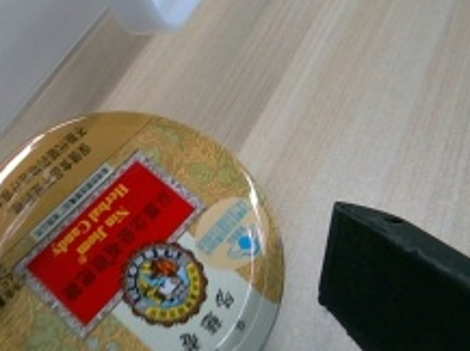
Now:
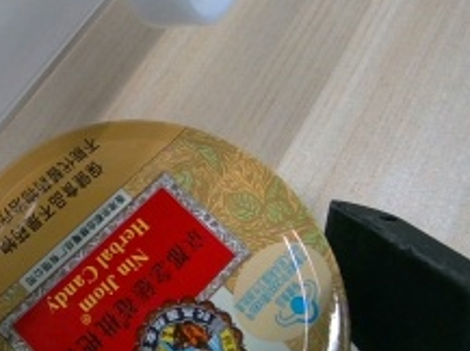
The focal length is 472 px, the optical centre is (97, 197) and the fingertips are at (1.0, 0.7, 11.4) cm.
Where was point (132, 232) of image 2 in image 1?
[115, 194]
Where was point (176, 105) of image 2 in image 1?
[156, 103]
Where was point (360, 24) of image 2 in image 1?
[303, 40]
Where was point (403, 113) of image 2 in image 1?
[339, 110]
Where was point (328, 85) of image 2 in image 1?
[278, 88]
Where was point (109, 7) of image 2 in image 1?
[97, 30]
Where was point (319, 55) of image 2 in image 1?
[270, 64]
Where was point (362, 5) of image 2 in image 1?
[305, 25]
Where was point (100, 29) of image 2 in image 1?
[93, 44]
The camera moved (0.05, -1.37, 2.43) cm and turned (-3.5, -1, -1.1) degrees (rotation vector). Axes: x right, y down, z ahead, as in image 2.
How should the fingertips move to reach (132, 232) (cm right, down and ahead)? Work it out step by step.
Match in image 1: (115, 194)
Lens distortion: small
Corrected for the turn = (115, 194) rotated by (3.5, 1, 1.1) degrees = (124, 166)
Shift in y = 166 - 232 = -66 px
Pixels from centre = 166 - 197 = -31 px
Depth = (focal length * move down - pixels from centre * move ahead) / shift = (472 * (-1.37) - (-31) * 2.43) / (-66) = (-646.64 - (-75.33)) / (-66) = -571.31 / (-66) = 8.7 cm
Right of the camera = (x - centre x) * depth / focal length = (132 - 97) * 8.7 / 472 = 0.6 cm
Down from the camera = (y - centre y) * depth / focal length = (232 - 197) * 8.7 / 472 = 0.6 cm
Offset = (right, down, depth) - fingertips = (0.6, 0.6, 8.7) - (1.0, 0.7, 11.4) = (-0.4, -0.1, -2.7) cm
Would the fingertips close on that exact spot? maybe
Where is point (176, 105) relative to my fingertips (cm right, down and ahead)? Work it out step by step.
Match in image 1: (156, 103)
Lens distortion: small
Corrected for the turn = (156, 103) rotated by (3.5, 1, 1.1) degrees = (167, 74)
Shift in y = 74 - 105 = -31 px
Pixels from centre = 74 - 197 = -123 px
Depth = (focal length * move down - pixels from centre * move ahead) / shift = (472 * (-1.37) - (-123) * 2.43) / (-31) = (-646.64 - (-298.89)) / (-31) = -347.75 / (-31) = 11.2 cm
Right of the camera = (x - centre x) * depth / focal length = (176 - 97) * 11.2 / 472 = 1.9 cm
Down from the camera = (y - centre y) * depth / focal length = (105 - 197) * 11.2 / 472 = -2.2 cm
Offset = (right, down, depth) - fingertips = (1.9, -2.2, 11.2) - (1.0, 0.7, 11.4) = (0.9, -2.9, -0.2) cm
Would the fingertips close on that exact spot? no
